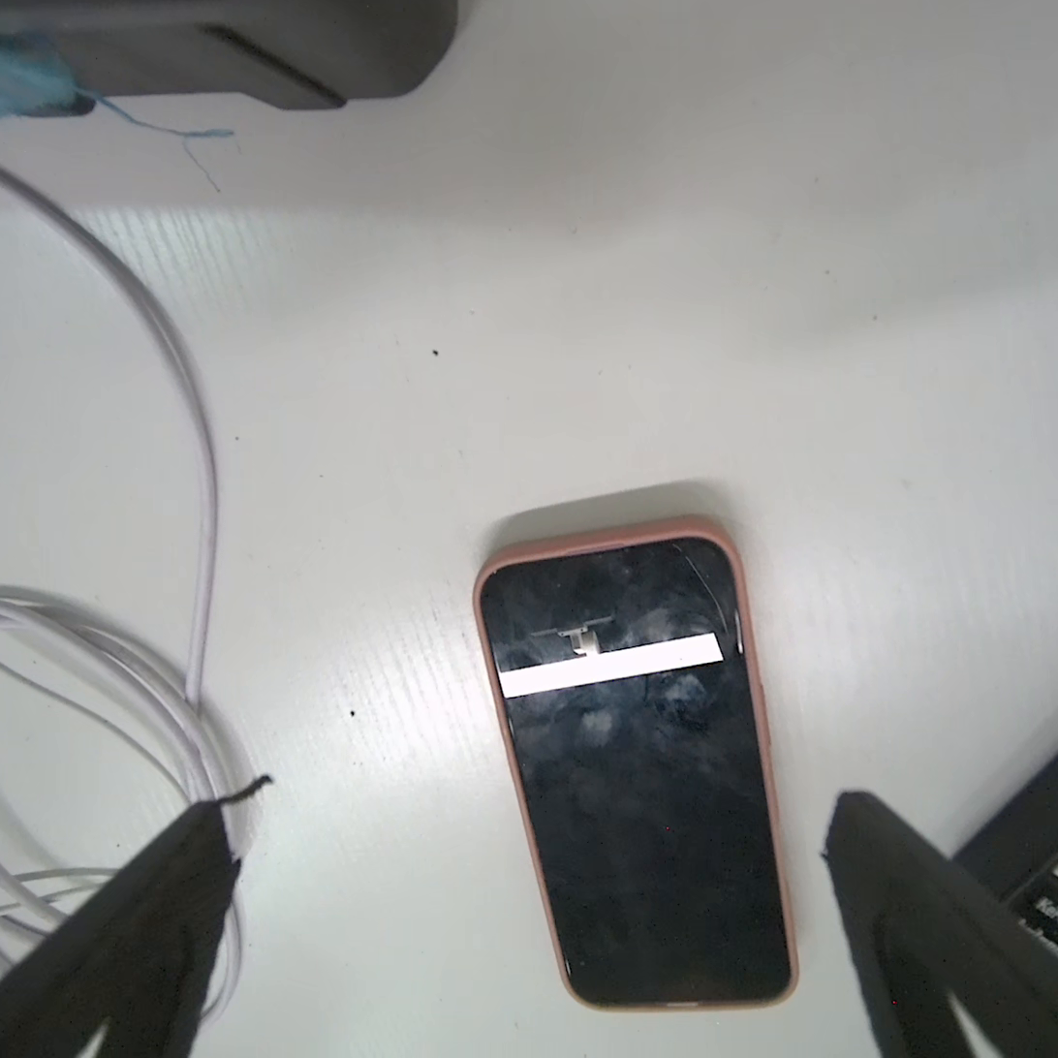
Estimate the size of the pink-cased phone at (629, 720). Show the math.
True size ≈ 15.0 cm
Opposite edges: (600, 532), (675, 1008)
Size in the image = √((675 - 600)² + (1008 - 532)²) = 482 px
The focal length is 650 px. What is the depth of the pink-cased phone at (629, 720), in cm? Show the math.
Depth = focal length · true size / size in the image = 650 · 15.0 / 482 = 20.2 cm
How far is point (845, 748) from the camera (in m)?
0.191
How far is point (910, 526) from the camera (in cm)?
17.4
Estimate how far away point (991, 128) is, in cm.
15.2
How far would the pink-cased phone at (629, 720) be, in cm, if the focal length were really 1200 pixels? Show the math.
Depth = focal length · true size / size in the image = 1200 · 15.0 / 482 = 37.3 cm
